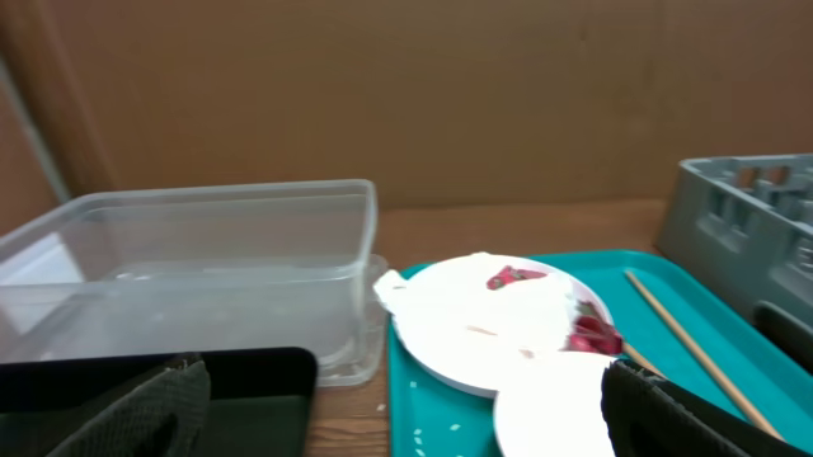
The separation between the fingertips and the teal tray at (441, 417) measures 0.224 m.
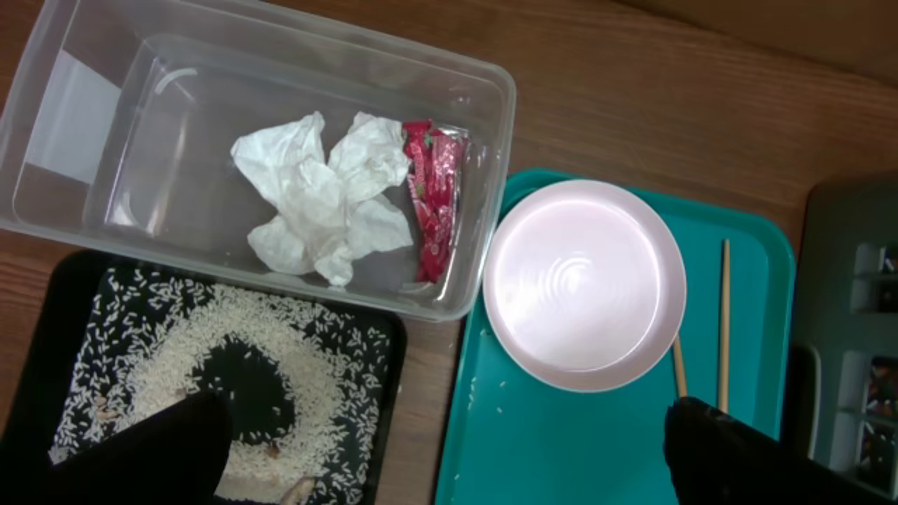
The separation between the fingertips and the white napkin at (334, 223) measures 0.287 m.
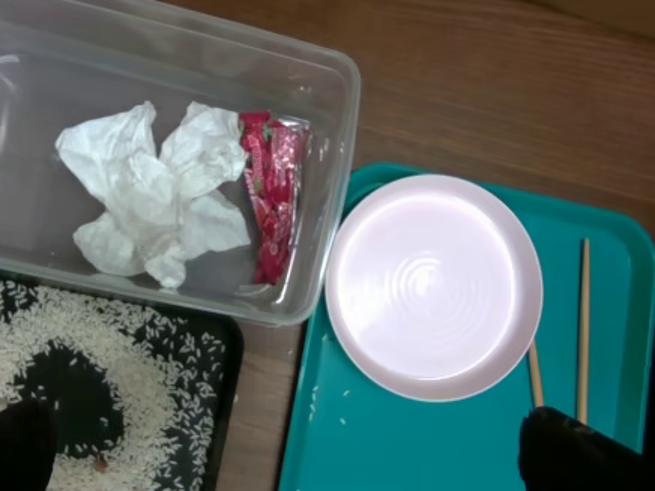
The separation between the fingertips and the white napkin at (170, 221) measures 0.286 m.
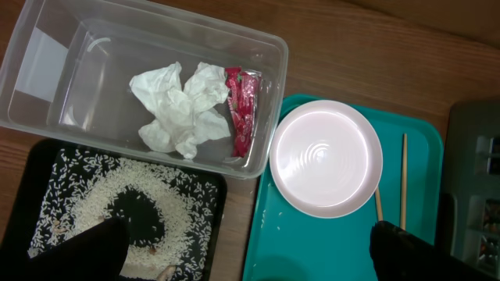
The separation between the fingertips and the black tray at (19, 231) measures 0.421 m.
